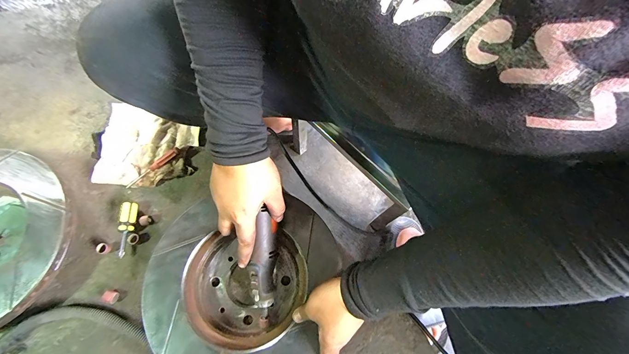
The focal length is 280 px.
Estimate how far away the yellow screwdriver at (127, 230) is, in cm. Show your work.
Opposite edges: (123, 202), (124, 256)
True span across the line of sight ≈ 8.0 cm
Span in the image = √((124 − 123)² + (256 − 202)²) = 54 px
Depth = focal length × true span / span in the image = 280 × 8.0 / 54 = 41.5 cm
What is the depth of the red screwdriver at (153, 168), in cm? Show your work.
Opposite edges: (125, 187), (178, 148)
True span across the line of sight ≈ 10.4 cm
Span in the image = √((178 − 125)² + (187 − 148)²) = 66 px
Depth = focal length × true span / span in the image = 280 × 10.4 / 66 = 44.1 cm
